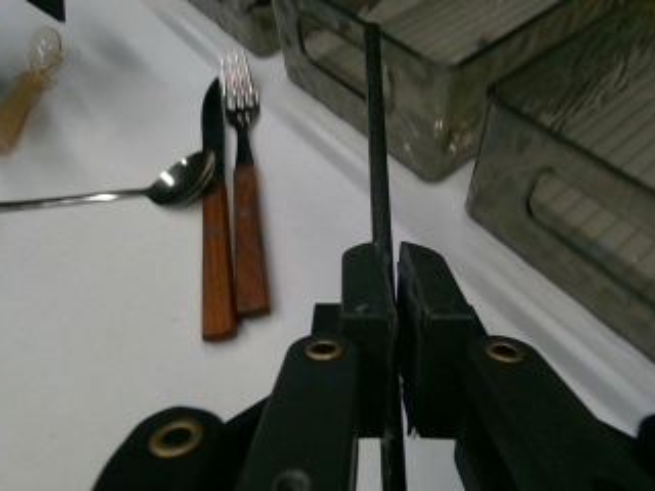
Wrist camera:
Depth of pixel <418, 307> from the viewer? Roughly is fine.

8 cm

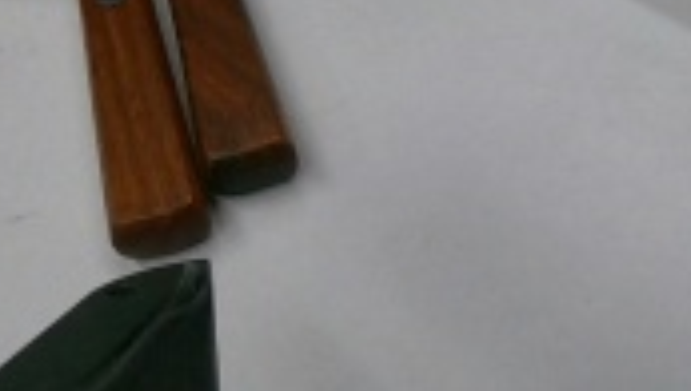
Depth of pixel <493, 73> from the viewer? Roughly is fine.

17 cm

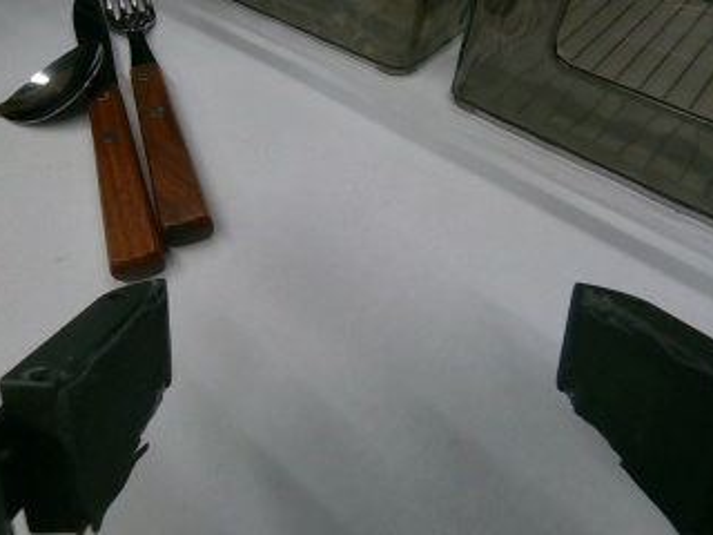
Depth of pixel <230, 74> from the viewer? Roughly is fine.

21 cm

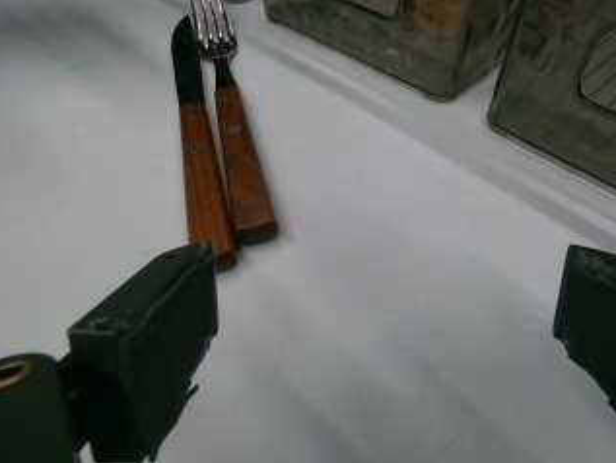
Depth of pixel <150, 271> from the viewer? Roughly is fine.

8 cm

